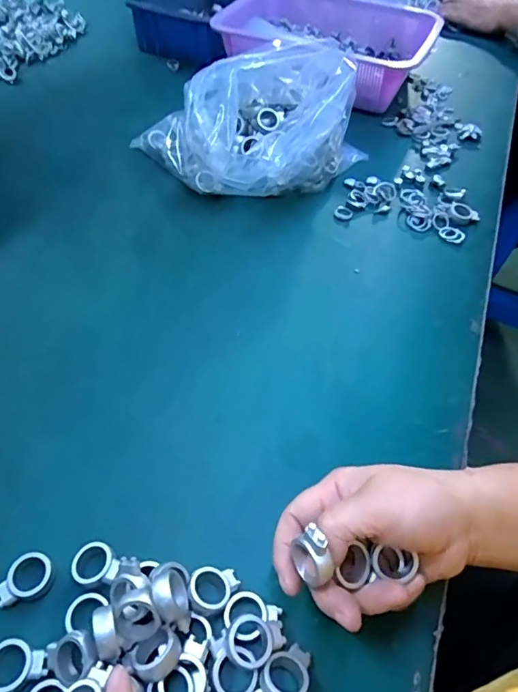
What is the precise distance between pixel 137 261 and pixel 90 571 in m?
0.288

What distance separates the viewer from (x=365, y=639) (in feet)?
0.950

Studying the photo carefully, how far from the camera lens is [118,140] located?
0.630 m

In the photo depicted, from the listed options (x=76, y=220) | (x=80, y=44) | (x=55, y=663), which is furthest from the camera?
(x=80, y=44)

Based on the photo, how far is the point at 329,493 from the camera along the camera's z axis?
0.283m

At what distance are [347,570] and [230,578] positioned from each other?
0.075 meters

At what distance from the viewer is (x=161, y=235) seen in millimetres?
512

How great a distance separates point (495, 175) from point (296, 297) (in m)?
0.338

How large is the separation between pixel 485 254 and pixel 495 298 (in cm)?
82.4

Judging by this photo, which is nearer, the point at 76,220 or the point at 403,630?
the point at 403,630

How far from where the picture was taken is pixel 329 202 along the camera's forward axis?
0.565m

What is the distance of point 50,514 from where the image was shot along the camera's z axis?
0.322 metres

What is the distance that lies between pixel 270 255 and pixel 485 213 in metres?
0.259

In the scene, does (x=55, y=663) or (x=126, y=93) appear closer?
(x=55, y=663)

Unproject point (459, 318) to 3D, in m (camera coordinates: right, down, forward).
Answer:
(0.192, -0.026, 0.459)

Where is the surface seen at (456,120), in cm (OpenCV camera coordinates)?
(28.3, -32.2, 68.5)

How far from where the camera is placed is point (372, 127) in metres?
0.683

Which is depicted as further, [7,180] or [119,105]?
[119,105]

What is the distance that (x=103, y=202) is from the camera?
0.553 metres

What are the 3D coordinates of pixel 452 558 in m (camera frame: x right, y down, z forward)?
(0.110, 0.120, 0.272)

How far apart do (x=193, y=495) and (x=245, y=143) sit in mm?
400

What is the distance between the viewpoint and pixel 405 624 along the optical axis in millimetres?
295

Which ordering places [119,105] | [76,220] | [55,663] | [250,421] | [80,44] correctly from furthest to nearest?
[80,44]
[119,105]
[76,220]
[250,421]
[55,663]
